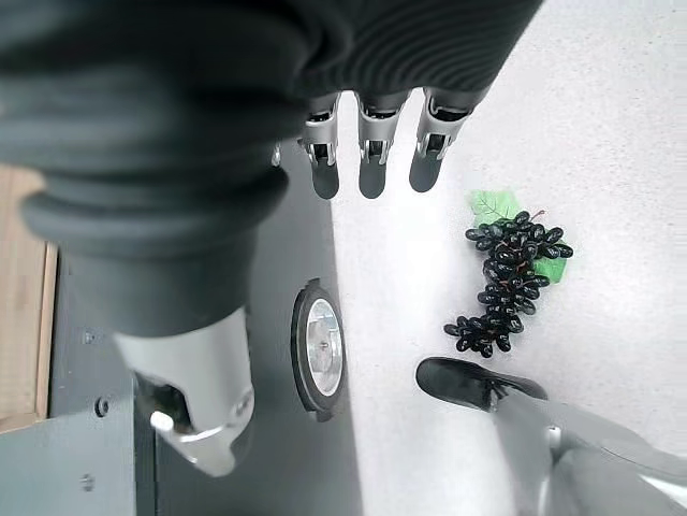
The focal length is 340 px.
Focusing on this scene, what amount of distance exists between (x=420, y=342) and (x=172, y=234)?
0.577 metres

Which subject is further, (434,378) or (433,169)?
(434,378)

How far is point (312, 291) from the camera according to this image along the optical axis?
0.522 m

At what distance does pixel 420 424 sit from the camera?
0.560 metres

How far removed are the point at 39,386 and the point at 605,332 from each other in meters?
0.639

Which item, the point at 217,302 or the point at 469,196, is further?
the point at 469,196

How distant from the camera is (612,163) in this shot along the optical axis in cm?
51.9

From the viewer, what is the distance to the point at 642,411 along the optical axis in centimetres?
45.1

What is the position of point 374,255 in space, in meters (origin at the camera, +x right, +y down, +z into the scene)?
(0.092, -0.038, 0.660)

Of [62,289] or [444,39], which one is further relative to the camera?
[62,289]

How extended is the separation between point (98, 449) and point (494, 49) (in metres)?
0.255

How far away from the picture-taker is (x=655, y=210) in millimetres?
486

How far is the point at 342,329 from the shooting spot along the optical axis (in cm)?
65.7

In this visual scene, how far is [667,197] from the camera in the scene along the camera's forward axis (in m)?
0.482

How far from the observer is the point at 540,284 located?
478 millimetres

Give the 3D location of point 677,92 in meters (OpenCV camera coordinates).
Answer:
(0.529, -0.274, 0.498)

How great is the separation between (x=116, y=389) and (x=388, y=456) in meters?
0.497

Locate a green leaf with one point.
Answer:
[493,203]
